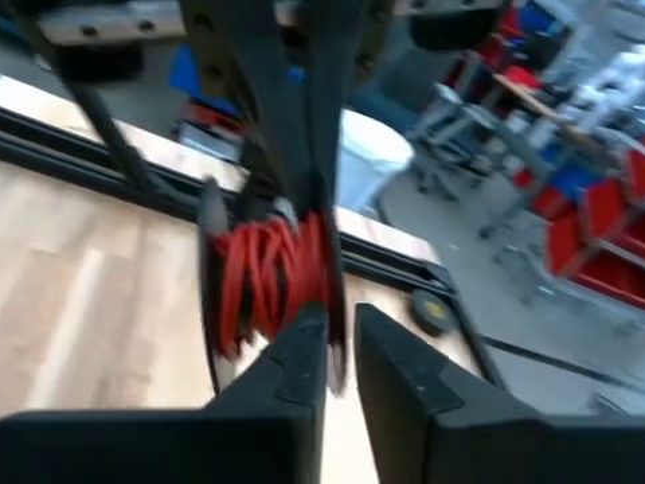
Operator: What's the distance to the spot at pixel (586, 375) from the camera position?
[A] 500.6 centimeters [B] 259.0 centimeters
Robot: [B] 259.0 centimeters
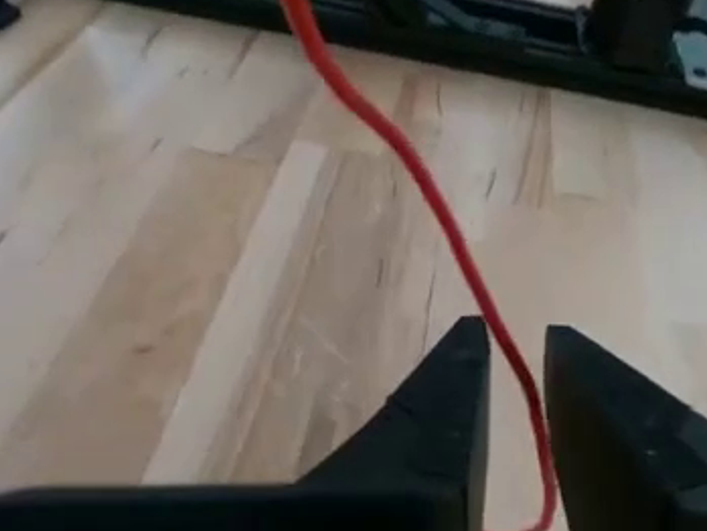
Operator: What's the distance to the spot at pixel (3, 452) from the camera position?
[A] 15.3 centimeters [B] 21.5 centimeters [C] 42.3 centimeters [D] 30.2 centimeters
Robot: [B] 21.5 centimeters
